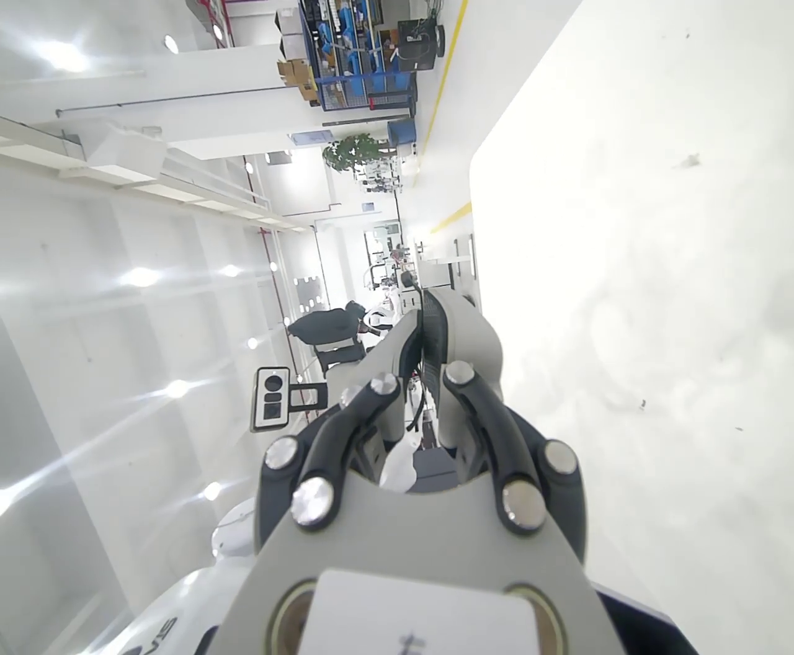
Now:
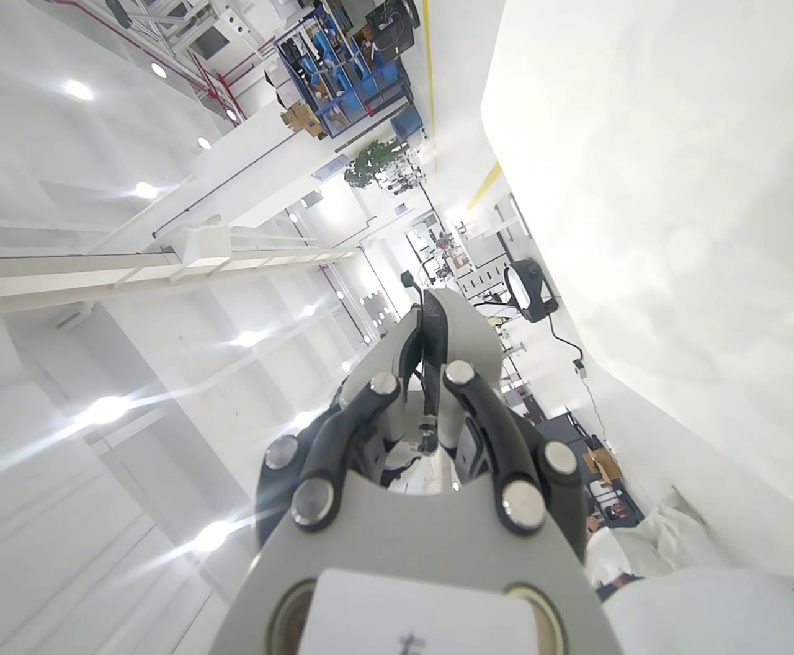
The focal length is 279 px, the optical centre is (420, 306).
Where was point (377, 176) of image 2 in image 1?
[356, 166]
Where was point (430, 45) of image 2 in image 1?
[446, 78]
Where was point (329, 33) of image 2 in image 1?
[357, 14]
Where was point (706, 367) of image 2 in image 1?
[565, 408]
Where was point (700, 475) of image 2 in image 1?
hidden
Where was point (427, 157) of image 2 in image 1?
[409, 170]
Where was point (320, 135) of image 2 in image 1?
[312, 102]
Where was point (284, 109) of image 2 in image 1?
[283, 58]
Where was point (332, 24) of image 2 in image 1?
[363, 8]
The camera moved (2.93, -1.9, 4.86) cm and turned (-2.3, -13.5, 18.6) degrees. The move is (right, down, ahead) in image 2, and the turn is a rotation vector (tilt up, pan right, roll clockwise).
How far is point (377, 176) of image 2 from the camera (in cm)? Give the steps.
In image 1: (356, 166)
Lens distortion: small
Without the rotation = (356, 166) rotated by (2.3, 13.5, -18.6) degrees = (379, 175)
Shift in x = 379 - 377 = 2 px, too small to triangulate
Depth by eye ≈ 598.5 cm
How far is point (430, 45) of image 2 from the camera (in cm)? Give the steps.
In image 1: (446, 78)
Lens distortion: small
Without the rotation = (446, 78) rotated by (2.3, 13.5, -18.6) degrees = (434, 47)
Shift in x = 434 - 430 = 4 px, too small to triangulate
Depth by eye ≈ 272.6 cm
